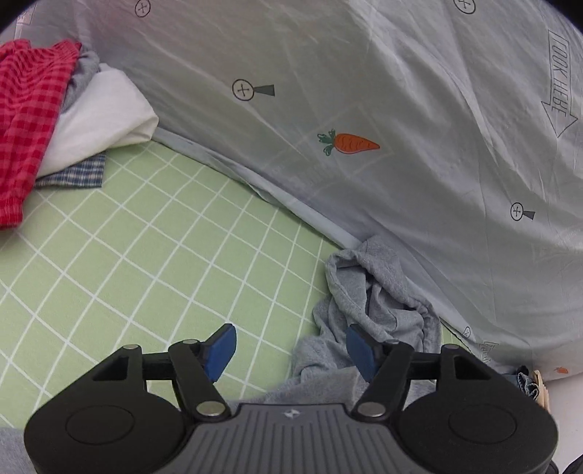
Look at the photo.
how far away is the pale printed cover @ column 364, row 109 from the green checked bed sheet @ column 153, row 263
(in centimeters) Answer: 27.0 cm
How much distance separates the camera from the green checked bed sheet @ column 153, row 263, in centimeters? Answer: 23.2 cm
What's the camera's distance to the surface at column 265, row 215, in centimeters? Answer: 34.6 cm
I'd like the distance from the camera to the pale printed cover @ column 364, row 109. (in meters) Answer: 0.256 m
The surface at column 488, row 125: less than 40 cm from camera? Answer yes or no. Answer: yes
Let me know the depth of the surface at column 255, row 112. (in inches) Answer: 11.0 in
